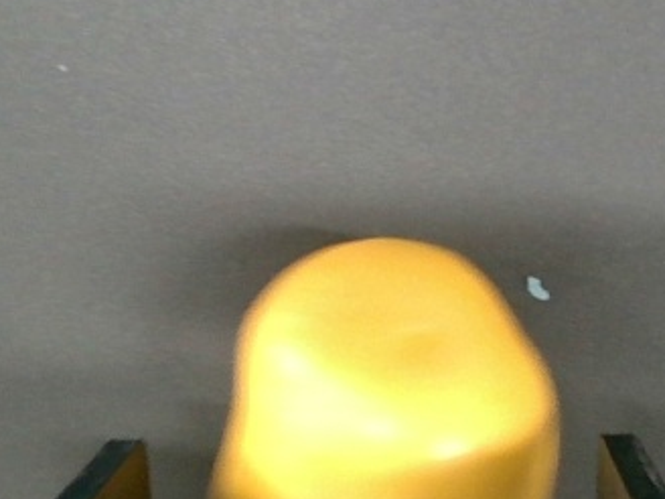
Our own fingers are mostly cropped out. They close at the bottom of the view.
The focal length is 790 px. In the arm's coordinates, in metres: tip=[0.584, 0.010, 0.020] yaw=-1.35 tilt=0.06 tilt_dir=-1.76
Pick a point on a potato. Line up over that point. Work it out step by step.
Potato: at (382, 457)
Spot straight below the gripper: (376, 490)
Gap right in the picture ≈ 0.002 m
Gap up in the picture ≈ 0.021 m
Picture right, in the arm's axes = (cos(yaw), sin(yaw)) = (cos(-1.35), sin(-1.35)) = (0.219, -0.976)
Picture up, in the arm's axes = (-sin(yaw), cos(yaw)) = (0.976, 0.219)
Move = gap right × picture right + gap up × picture up = 0.002 × (0.219, -0.976) + 0.021 × (0.976, 0.219) = (0.021, 0.003) m
New position = tip + move = (0.584, 0.010) + (0.021, 0.003) = (0.605, 0.013) m
Length of the move = √(0.021² + 0.003²) = 0.021 m
Lined up already (within 0.02 m)? 0.021 ≥ 0.02, so no
